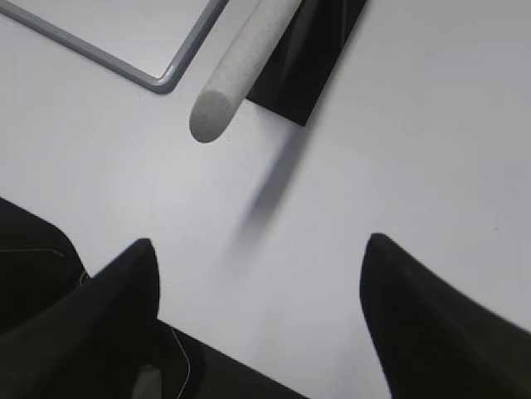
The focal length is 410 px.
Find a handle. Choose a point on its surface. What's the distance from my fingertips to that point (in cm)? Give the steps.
Where the fingertips would meet: pixel (262, 269), depth ≈ 12.1 cm
Handle: pixel (251, 49), depth ≈ 18.4 cm
Ahead = object depth − fingertip depth = 18.4 − 12.1 = 6.3 cm
Right of the fingertips ≈ -0.6 cm
Down from the fingertips ≈ -8.6 cm
Total distance = √(ahead² + right² + down²) = √(6.3² + (-0.6)² + (-8.6)²) = 10.7 cm
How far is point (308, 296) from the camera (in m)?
0.307
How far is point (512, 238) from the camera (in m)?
0.329
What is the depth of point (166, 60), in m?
0.333
